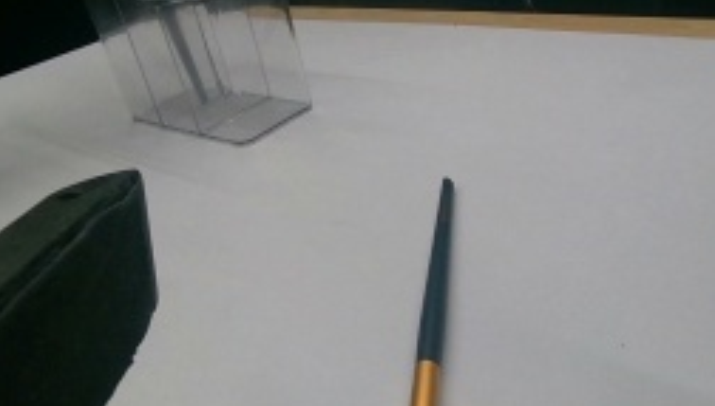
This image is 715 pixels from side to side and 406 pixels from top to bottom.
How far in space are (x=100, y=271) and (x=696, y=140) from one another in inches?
10.36

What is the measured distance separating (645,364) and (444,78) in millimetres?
251

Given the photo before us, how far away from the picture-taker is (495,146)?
0.296 meters

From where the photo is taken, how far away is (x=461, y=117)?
0.333 m

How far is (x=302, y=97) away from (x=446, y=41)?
137mm

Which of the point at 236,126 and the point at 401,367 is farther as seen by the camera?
the point at 236,126

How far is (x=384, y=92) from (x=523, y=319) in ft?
0.717

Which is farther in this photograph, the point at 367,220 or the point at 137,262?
the point at 367,220

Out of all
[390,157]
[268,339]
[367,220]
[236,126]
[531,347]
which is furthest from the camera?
[236,126]

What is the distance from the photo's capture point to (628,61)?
1.164 feet

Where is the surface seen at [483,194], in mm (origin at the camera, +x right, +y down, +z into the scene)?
(54, -4, 261)

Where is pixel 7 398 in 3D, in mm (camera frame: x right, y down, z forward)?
(-33, 19, 62)

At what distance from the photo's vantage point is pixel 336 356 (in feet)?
0.652

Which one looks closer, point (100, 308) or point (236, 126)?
point (100, 308)

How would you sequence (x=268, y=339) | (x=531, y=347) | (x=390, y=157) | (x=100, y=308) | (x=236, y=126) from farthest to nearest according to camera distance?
1. (x=236, y=126)
2. (x=390, y=157)
3. (x=268, y=339)
4. (x=531, y=347)
5. (x=100, y=308)

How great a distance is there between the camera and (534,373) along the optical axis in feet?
0.580

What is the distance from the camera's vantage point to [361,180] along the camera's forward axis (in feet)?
0.964

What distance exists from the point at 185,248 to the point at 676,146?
21.9 centimetres

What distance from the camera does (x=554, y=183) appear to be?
0.258 meters

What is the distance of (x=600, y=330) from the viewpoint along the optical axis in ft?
0.606

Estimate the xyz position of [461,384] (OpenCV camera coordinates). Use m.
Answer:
(0.030, 0.051, 0.179)

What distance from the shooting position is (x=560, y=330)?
0.188m

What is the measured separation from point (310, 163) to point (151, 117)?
0.143m
